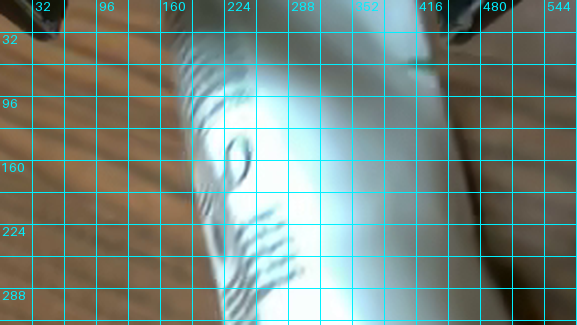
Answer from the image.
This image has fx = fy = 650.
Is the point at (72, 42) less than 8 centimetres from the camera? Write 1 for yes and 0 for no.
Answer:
0
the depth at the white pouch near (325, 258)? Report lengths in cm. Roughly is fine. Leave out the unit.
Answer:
9
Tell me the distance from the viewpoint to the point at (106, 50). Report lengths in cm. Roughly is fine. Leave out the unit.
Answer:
17
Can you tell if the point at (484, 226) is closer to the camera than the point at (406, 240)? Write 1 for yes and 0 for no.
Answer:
0
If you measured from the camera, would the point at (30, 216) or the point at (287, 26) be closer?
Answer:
point at (287, 26)
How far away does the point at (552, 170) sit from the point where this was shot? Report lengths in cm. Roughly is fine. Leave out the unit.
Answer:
12
